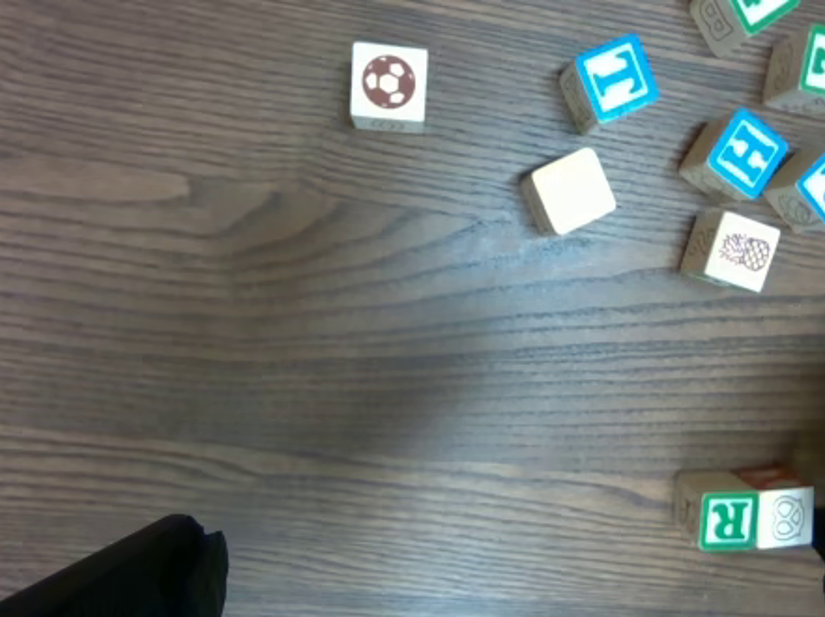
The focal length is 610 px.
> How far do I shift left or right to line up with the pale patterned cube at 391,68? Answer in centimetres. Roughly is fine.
left: 5 centimetres
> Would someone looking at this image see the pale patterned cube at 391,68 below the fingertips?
no
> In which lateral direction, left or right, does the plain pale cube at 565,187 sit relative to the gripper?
right
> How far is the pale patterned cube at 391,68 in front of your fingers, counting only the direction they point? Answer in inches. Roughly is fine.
8 inches
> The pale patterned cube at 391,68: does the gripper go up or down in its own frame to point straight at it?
up
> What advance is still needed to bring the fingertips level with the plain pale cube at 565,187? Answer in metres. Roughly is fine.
0.19 metres
